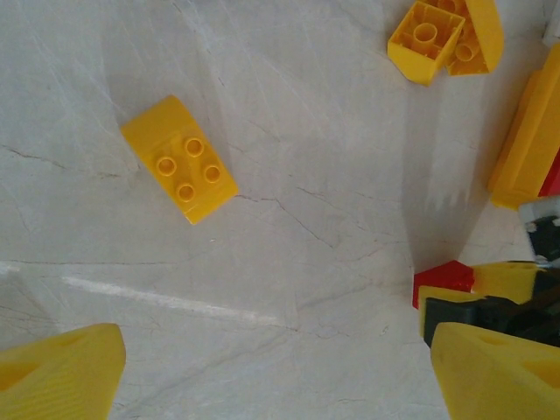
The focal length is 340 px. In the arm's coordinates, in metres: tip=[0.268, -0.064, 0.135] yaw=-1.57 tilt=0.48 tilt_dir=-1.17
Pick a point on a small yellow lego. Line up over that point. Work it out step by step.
Small yellow lego: at (166, 137)
Going straight down, the gripper lands at: (186, 222)
Offset right in the image ≈ -0.010 m
Offset up in the image ≈ 0.049 m
Image right, in the arm's axes = (cos(yaw), sin(yaw)) = (cos(-1.57), sin(-1.57)) = (0.001, -1.000)
Image up, in the arm's axes = (-sin(yaw), cos(yaw)) = (1.000, 0.001)
Move = offset right × image right + offset up × image up = -0.010 × (0.001, -1.000) + 0.049 × (1.000, 0.001) = (0.049, 0.010) m
New position = tip + move = (0.268, -0.064) + (0.049, 0.010) = (0.317, -0.054) m
Length of the move = √(0.049² + 0.010²) = 0.050 m
Already lined up (within 0.02 m)? 0.050 ≥ 0.02, so no
